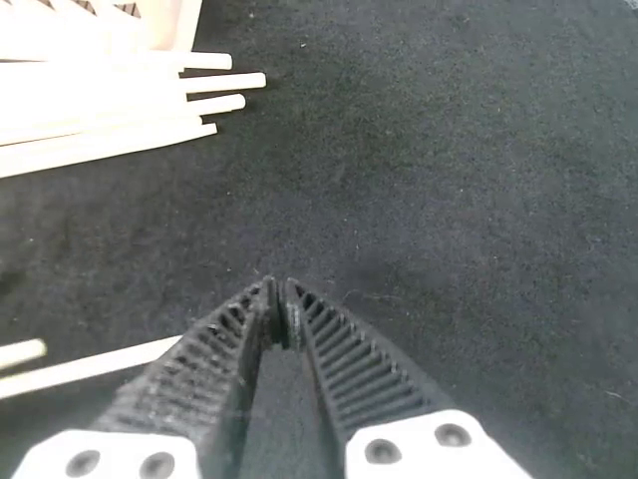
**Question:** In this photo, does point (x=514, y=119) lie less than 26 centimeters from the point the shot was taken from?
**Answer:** yes

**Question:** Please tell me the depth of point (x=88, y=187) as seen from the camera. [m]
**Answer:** around 0.179 meters

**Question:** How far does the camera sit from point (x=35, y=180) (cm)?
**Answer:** around 17.9 centimeters

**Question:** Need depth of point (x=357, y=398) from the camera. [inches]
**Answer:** around 3.6 inches

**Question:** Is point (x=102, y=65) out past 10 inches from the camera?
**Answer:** no

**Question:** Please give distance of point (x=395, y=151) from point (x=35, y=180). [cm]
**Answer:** around 14.5 centimeters

